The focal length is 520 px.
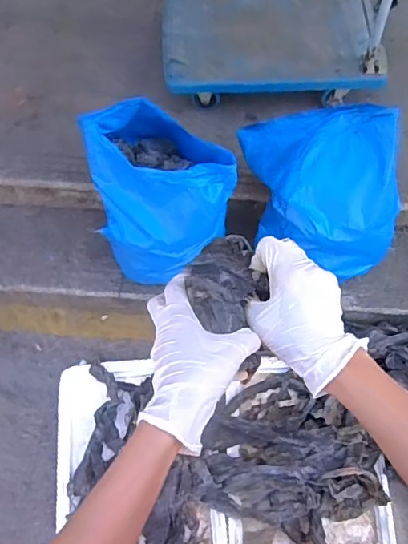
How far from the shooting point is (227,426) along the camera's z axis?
1432 mm

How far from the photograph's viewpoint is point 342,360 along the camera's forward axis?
413 millimetres

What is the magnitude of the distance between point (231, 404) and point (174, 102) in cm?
101.9

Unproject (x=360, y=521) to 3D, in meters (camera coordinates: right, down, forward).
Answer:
(0.433, 0.691, 1.331)

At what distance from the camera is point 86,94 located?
1.888 meters

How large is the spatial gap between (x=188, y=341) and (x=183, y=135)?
0.955 metres

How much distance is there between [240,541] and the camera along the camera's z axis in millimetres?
1321

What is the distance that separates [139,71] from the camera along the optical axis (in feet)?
6.306

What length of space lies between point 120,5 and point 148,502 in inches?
83.11

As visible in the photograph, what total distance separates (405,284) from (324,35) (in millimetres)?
868

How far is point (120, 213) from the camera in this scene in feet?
4.481

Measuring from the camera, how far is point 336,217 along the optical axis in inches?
52.32

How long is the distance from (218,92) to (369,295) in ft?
2.642

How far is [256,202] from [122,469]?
4.515ft

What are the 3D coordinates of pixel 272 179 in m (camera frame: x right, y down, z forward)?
(0.189, -0.237, 1.403)

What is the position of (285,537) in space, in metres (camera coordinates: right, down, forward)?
(0.221, 0.711, 1.303)

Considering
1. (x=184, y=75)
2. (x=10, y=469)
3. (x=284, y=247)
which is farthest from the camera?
(x=184, y=75)

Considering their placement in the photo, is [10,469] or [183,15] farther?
[183,15]

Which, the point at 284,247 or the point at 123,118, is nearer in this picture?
the point at 284,247

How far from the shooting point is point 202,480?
4.554 ft

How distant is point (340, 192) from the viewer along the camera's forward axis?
1306 mm

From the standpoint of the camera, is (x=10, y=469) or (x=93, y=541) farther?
(x=10, y=469)

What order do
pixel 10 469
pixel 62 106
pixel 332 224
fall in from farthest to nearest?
pixel 62 106 → pixel 10 469 → pixel 332 224
